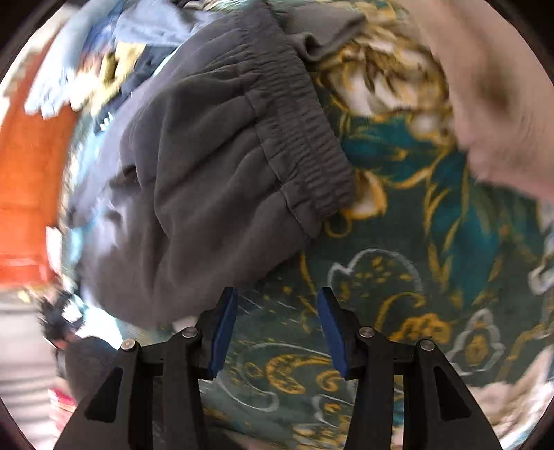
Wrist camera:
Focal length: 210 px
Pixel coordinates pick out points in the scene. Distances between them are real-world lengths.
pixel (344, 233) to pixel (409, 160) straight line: 6.8 cm.
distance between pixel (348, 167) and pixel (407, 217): 4.9 cm.
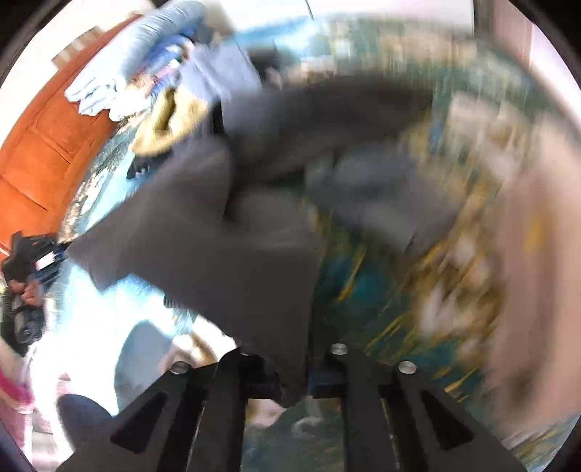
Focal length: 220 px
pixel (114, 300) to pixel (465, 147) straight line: 62.6 cm.
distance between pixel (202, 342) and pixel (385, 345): 20.0 cm.
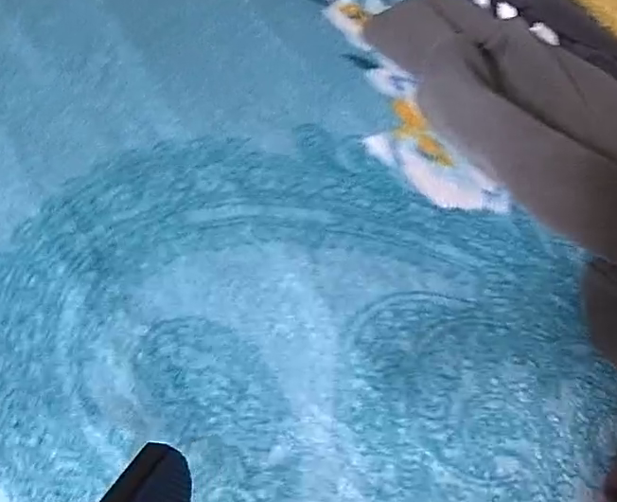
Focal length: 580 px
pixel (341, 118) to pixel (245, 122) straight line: 4.8 cm.
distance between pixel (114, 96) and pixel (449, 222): 16.7 cm.
